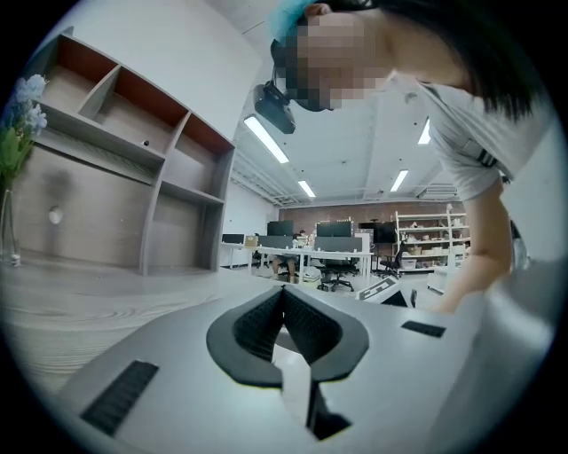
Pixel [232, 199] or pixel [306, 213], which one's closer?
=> I'd say pixel [232, 199].
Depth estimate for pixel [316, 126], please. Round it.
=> That's 2.1 meters.
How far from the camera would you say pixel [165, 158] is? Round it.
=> 0.3 meters.
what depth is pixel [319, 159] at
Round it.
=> About 3.1 meters from the camera.
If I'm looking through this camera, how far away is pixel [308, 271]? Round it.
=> 2.6 meters.
